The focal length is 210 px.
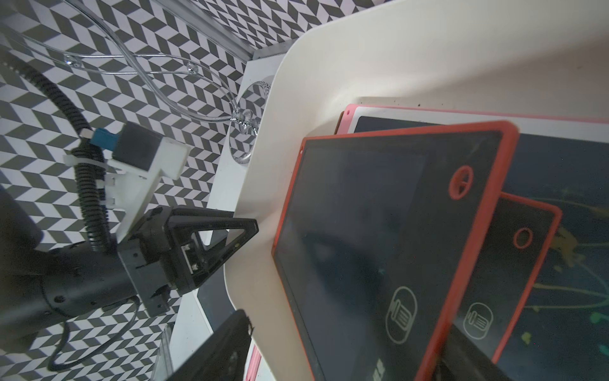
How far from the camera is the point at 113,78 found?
41.5 cm

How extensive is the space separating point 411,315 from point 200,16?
608 mm

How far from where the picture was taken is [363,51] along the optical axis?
178 mm

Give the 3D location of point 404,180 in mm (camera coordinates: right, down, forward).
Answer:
(46, -7, 106)

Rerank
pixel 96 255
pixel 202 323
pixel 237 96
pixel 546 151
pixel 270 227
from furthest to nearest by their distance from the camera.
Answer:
pixel 237 96
pixel 270 227
pixel 96 255
pixel 546 151
pixel 202 323

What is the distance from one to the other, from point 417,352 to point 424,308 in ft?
0.051

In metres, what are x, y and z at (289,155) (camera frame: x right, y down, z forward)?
(-0.026, -0.043, 0.245)

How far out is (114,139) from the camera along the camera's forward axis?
17.5cm

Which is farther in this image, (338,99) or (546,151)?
(338,99)

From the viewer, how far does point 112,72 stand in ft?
1.339

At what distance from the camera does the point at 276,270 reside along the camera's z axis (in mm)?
259

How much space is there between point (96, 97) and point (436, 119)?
58.4cm

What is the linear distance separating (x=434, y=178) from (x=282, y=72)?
0.553 feet

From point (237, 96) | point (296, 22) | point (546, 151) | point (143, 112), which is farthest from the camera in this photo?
point (237, 96)

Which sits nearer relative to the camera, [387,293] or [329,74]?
[387,293]

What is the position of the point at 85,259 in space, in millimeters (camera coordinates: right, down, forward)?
(-195, 51, 183)

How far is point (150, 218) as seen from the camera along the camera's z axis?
195 mm

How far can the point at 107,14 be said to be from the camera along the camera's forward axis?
1.263 ft

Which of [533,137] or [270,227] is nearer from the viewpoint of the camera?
[533,137]

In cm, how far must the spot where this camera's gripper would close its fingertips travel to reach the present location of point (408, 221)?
5.9

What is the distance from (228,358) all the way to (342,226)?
96mm

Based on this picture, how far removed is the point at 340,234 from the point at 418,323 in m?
0.072

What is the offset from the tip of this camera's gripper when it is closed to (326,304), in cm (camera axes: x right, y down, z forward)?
(0.9, 1.9, 5.0)

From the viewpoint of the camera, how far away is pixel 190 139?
53.6 centimetres

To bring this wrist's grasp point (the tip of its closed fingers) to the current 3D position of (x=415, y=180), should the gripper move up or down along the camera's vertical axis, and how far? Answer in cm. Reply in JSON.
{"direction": "up", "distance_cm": 5.7}

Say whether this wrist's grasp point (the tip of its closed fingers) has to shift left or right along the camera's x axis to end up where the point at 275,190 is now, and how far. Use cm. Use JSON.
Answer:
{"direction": "left", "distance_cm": 4.4}

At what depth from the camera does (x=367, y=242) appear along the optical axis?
0.122 meters
